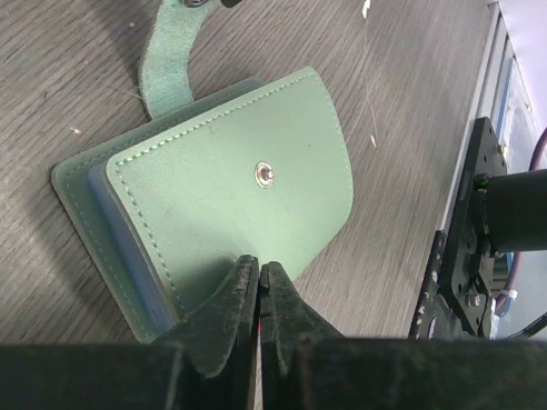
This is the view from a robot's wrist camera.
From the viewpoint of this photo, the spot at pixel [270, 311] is 0.098 metres away.
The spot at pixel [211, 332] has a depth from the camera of 0.087 metres.
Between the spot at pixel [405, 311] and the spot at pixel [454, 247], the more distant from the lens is the spot at pixel [454, 247].
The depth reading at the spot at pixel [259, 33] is 0.213 metres.
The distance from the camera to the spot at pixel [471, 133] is 0.432 metres.
